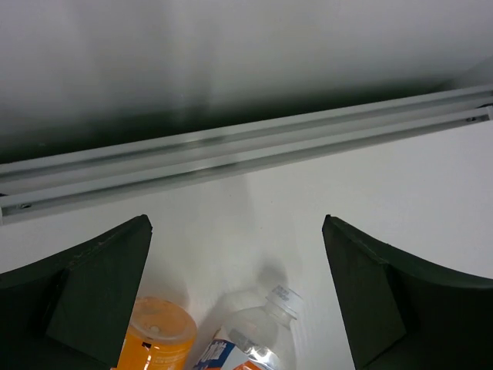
Q: lateral offset of the orange bottle from the end effector's fingertips. [metres] Digits only. Count right as positive.

-0.058

Could you estimate how far the orange bottle is from the camera, in metres? Digits only.

0.222

